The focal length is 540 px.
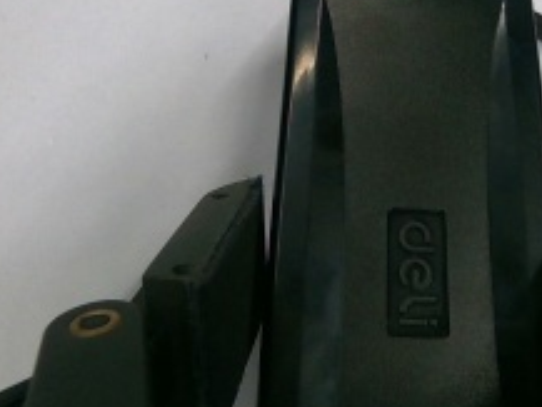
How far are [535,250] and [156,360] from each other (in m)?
0.056

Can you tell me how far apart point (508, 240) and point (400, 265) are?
0.056ft

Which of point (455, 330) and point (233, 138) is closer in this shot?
point (455, 330)

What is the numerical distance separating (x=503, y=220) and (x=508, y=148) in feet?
0.040

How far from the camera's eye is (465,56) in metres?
0.087

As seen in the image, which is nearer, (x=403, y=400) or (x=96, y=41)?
(x=403, y=400)

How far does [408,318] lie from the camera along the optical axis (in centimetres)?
7.7

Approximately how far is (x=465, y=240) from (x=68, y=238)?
0.090 meters

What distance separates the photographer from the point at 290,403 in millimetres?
77

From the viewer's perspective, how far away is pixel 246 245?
8.3 centimetres

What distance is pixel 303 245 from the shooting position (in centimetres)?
8.2

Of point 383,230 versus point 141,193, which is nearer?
point 383,230

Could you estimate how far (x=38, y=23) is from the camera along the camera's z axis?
14.9 cm

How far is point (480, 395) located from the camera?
7.3 centimetres

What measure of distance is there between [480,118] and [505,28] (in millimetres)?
19

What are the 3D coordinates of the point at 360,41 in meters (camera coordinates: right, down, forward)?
(0.015, -0.028, 0.091)

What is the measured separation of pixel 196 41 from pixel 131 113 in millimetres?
25

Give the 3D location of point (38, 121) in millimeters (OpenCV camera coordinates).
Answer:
(-55, -20, 141)

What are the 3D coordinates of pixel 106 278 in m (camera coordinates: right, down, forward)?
(-0.035, 0.016, 0.127)

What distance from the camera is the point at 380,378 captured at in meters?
0.075

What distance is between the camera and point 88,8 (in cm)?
14.9
